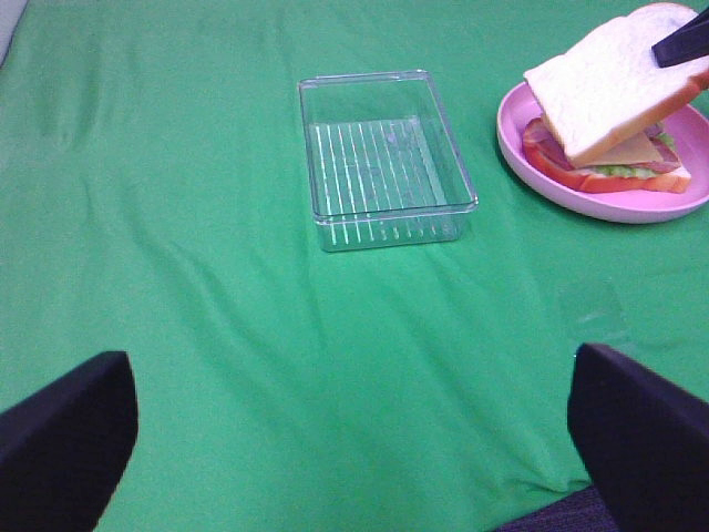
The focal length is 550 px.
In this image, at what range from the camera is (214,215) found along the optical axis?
1.600 feet

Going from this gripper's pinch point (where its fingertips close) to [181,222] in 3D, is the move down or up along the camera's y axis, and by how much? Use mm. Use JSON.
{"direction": "up", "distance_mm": 49}

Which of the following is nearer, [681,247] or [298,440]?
[298,440]

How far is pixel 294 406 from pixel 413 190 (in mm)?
233

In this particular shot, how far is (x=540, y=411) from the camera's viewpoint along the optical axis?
14.75 inches

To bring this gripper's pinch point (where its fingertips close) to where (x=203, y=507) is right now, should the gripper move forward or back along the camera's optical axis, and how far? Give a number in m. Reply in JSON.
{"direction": "forward", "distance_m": 0.213}

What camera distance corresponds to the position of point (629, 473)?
0.10 metres

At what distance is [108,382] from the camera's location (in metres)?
0.11

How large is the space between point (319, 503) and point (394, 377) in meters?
0.10

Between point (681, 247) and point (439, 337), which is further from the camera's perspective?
point (681, 247)

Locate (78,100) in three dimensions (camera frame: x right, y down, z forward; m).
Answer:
(-0.295, -0.152, 0.593)

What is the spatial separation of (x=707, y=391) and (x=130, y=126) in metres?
0.56

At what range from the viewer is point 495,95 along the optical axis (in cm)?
61.2

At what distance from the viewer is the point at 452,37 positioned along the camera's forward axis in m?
0.69

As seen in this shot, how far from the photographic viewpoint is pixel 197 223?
1.580ft

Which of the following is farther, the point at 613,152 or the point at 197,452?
the point at 613,152

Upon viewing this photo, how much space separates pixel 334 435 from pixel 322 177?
0.811 ft

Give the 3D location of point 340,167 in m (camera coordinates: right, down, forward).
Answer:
(-0.011, -0.072, 0.531)

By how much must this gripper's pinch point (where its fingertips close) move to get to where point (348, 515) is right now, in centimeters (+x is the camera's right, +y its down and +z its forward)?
(-0.2, 13.3, 21.1)

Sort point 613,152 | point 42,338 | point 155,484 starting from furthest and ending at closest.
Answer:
1. point 613,152
2. point 42,338
3. point 155,484

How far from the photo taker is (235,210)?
493 mm

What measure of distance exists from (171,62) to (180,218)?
0.25 metres

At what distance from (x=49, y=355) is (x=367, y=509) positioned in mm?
249

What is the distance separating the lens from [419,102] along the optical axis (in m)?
0.56

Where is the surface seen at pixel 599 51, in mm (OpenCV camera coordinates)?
(215, -166, 481)

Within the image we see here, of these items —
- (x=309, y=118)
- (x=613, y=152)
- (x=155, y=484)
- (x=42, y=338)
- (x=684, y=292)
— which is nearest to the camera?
(x=155, y=484)

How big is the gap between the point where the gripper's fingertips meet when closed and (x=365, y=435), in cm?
26.0
